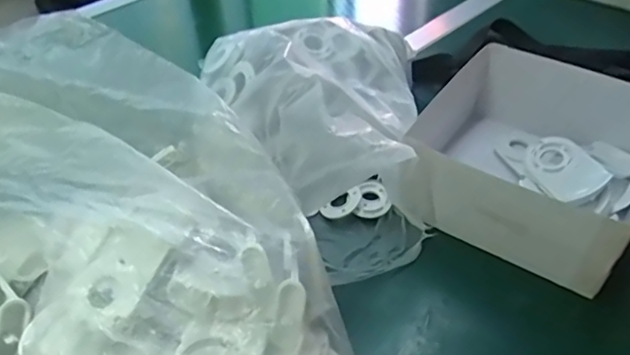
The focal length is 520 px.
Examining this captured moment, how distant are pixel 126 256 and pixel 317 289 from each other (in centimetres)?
14.2

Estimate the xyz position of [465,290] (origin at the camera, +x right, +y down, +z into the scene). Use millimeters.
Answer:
(135, 102, 462)

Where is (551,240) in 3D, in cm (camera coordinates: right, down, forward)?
(20.1, 5.3, 43.5)

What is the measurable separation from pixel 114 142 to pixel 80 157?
31 mm

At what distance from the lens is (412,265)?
472 millimetres

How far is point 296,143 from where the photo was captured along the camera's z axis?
18.26 inches

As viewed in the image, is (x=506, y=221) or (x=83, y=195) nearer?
(x=83, y=195)

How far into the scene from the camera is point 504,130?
0.607 m

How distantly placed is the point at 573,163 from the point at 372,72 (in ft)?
0.735

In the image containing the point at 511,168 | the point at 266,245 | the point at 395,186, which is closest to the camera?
the point at 266,245

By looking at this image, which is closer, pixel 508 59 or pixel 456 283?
pixel 456 283

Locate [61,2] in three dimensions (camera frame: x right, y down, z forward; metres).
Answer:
(-0.757, -0.520, 1.619)

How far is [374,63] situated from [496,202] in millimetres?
212

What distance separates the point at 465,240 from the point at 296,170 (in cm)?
17.6

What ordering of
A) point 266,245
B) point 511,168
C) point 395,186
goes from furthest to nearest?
point 511,168
point 395,186
point 266,245

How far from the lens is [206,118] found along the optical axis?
478 mm

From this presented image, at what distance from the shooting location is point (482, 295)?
46.0 cm

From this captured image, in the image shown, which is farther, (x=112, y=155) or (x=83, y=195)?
(x=112, y=155)

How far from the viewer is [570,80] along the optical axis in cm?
56.2

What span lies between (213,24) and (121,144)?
6.839 feet

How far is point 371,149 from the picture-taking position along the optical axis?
43.6 cm

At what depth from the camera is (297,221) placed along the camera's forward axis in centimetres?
41.3

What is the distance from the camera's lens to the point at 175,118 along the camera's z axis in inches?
18.96
